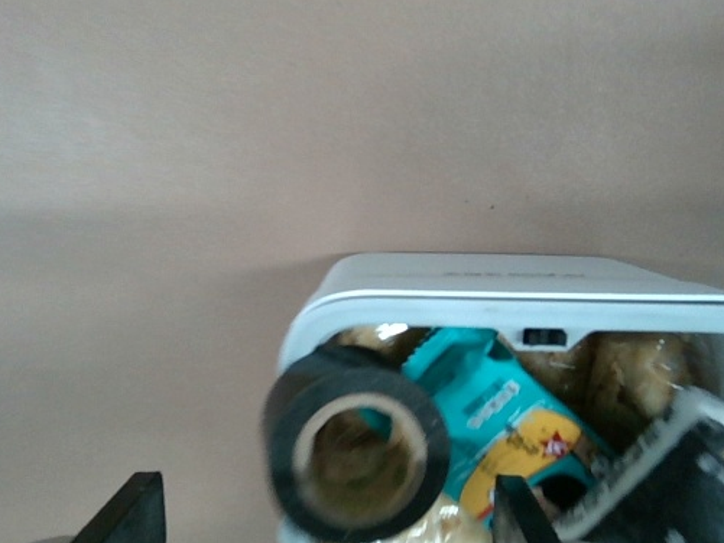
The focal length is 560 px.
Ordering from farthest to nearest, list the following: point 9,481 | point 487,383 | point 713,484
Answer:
1. point 9,481
2. point 487,383
3. point 713,484

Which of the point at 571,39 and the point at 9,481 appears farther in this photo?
the point at 9,481

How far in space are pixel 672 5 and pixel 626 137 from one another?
0.058 meters

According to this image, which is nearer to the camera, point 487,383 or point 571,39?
point 487,383

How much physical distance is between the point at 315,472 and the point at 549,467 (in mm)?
74

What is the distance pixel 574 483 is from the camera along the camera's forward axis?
17.0 centimetres

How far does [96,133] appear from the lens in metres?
0.266

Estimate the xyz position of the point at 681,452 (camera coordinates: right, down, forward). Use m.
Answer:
(0.079, 0.045, 0.136)

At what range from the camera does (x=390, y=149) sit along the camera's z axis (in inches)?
10.35

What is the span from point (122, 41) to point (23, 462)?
0.740 feet

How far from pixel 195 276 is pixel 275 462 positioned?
15.6 centimetres

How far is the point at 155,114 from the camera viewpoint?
26.4 cm

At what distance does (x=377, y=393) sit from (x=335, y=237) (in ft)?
0.456

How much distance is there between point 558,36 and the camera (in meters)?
0.252

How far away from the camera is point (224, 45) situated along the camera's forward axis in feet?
0.844

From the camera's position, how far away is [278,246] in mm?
273

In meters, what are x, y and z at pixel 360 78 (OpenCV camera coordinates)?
(-0.001, -0.087, 0.258)

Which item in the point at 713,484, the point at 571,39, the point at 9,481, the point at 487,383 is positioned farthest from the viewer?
the point at 9,481

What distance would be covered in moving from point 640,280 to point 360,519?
0.117 metres

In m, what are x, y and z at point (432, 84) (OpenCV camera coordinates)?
(0.032, -0.084, 0.257)

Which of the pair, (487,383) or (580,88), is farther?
(580,88)

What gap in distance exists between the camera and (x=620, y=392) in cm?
20.1

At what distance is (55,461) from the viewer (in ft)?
0.976
